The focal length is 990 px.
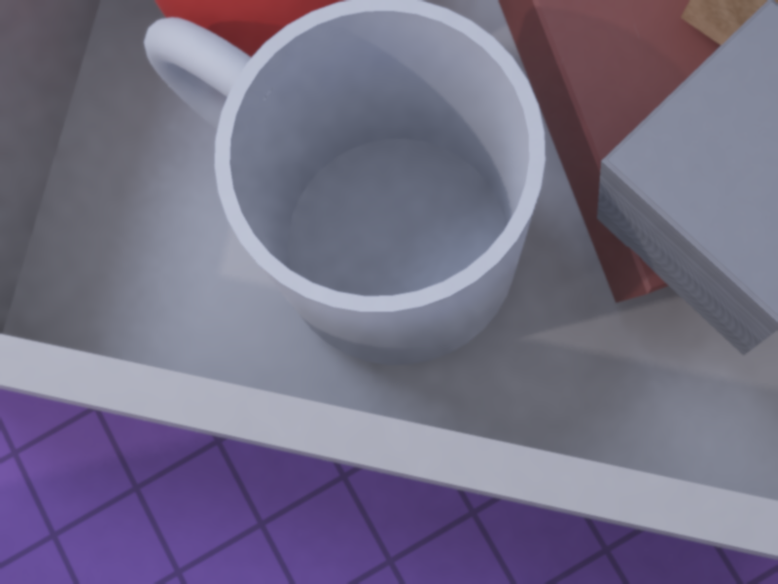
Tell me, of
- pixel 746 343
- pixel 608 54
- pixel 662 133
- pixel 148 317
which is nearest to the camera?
pixel 662 133

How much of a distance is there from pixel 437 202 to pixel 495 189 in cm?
1.6

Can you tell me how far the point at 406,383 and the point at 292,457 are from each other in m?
0.036

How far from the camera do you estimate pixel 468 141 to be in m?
0.255

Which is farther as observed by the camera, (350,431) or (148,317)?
(148,317)

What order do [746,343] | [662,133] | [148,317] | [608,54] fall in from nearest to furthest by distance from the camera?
[662,133] < [746,343] < [608,54] < [148,317]

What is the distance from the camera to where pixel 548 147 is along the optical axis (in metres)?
0.275

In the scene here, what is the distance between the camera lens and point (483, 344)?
10.43 inches

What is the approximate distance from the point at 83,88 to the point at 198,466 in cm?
11.4

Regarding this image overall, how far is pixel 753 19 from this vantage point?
189mm

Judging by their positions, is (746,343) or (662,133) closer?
(662,133)

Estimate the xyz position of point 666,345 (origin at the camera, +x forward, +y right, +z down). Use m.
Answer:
(0.262, 0.073, 0.014)

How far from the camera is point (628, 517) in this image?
0.184 m

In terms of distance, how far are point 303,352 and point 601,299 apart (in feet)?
0.266

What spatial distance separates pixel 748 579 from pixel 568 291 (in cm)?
8.6

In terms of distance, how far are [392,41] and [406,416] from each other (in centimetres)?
9.9

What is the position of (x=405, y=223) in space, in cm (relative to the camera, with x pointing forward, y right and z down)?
(26.9, 0.4, -1.9)

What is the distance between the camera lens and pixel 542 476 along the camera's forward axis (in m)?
0.187

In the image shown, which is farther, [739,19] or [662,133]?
[739,19]

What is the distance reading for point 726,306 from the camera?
0.199 m

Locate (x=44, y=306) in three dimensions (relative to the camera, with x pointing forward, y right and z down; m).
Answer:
(0.274, -0.095, 0.004)

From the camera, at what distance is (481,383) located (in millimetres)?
263

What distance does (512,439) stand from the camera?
25.9cm
